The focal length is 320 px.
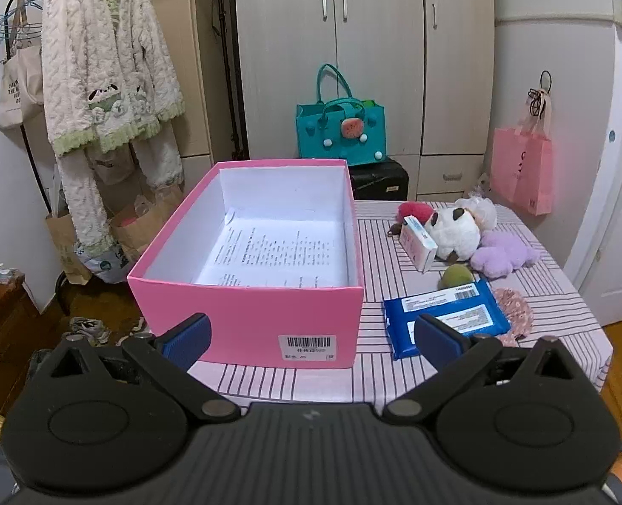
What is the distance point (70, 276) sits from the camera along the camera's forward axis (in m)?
1.132

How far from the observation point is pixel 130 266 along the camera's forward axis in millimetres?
1142

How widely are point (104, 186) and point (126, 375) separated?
1.474 meters

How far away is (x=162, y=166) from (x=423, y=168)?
108.3cm

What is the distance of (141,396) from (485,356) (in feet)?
0.292

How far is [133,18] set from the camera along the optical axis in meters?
0.715

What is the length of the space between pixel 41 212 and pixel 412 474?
62.70 inches

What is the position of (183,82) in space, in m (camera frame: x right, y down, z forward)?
(-0.502, -0.664, 1.042)

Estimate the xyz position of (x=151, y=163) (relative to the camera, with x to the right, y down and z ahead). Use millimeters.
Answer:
(-631, -346, 1106)

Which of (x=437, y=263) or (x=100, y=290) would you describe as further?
(x=100, y=290)

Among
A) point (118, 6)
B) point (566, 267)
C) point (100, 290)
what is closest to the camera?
point (118, 6)

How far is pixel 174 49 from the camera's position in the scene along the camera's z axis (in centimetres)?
95.2

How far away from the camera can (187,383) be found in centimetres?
6.8

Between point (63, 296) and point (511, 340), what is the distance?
168.0 cm

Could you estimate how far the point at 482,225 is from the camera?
17.98 inches

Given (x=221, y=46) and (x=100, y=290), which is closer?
(x=221, y=46)

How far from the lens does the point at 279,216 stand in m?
0.517

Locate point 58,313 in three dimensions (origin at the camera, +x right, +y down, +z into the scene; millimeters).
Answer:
(-1198, 301, 1139)

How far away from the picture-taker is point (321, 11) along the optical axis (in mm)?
867

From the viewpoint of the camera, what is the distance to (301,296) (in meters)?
0.236

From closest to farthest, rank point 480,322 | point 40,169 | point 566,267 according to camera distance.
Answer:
point 480,322
point 566,267
point 40,169

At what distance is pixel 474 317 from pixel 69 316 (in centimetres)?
160.8

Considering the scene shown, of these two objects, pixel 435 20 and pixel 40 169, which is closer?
pixel 435 20
